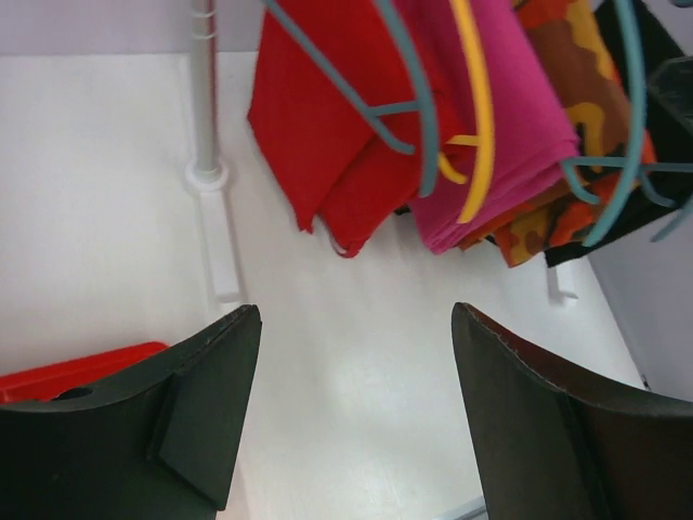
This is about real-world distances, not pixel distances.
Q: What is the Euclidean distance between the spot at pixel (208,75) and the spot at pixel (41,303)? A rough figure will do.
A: Roughly 13 inches.
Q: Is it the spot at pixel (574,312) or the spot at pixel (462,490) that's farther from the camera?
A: Farther: the spot at pixel (574,312)
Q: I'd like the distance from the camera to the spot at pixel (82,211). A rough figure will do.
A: Looks like 20 inches.
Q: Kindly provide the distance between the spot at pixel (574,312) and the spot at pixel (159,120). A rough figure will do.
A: 27 inches
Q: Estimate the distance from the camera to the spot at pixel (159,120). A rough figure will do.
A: 23 inches or so.
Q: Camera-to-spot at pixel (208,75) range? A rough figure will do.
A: Its depth is about 15 inches.
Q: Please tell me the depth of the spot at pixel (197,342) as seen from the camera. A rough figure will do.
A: Somewhere near 4 inches.
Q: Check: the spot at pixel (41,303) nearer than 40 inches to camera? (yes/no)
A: yes
